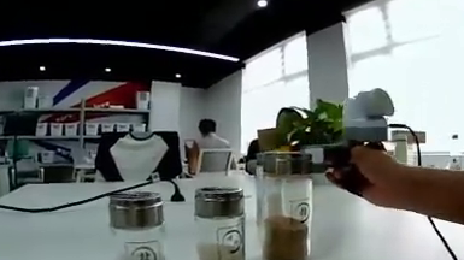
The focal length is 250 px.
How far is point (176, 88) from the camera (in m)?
5.22
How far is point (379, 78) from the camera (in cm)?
238.7
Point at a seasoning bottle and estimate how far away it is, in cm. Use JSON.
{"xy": [219, 206], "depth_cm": 20.9}
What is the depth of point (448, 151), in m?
1.80
